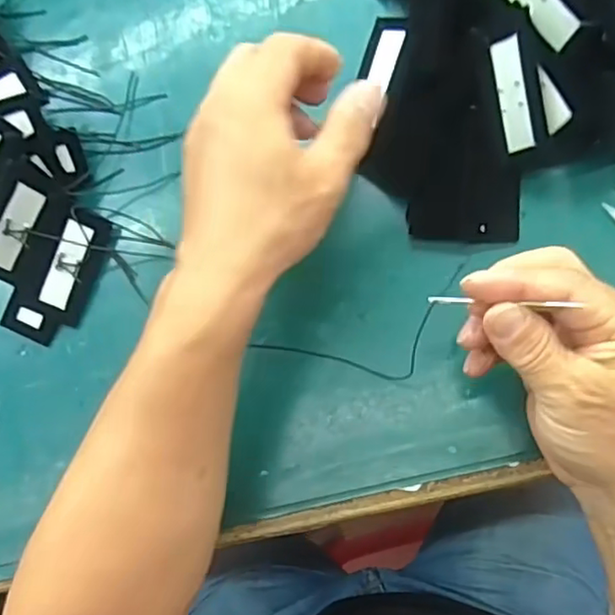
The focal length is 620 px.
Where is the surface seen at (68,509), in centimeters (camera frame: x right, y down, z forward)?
(-11.6, 10.1, 29.6)

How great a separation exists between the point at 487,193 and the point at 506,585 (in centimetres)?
34.0

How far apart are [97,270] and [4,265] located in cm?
5.5

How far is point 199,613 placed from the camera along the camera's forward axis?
0.556 metres

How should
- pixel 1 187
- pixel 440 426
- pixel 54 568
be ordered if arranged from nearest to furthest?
pixel 54 568 → pixel 440 426 → pixel 1 187

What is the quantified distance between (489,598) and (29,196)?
1.550ft

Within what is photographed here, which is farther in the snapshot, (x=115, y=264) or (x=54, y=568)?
(x=115, y=264)

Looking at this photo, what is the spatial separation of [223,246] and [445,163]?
159mm

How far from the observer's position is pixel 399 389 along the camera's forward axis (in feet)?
1.239

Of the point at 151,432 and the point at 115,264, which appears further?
the point at 115,264

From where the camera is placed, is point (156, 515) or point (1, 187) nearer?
point (156, 515)

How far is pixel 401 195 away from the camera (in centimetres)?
40.4

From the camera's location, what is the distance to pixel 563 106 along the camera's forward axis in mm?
362

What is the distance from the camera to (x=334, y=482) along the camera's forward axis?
37.2cm

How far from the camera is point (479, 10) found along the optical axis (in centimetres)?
37.5

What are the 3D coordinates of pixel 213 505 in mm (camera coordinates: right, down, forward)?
(-51, 111, 330)

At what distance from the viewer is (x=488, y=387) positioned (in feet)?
1.195

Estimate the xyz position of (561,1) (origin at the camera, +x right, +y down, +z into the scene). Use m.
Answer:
(0.132, -0.149, 0.356)

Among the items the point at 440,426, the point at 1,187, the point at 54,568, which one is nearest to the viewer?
the point at 54,568

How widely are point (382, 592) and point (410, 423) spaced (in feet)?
0.872

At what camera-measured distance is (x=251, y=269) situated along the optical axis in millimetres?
306

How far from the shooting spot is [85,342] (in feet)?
1.418

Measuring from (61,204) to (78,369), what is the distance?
104mm
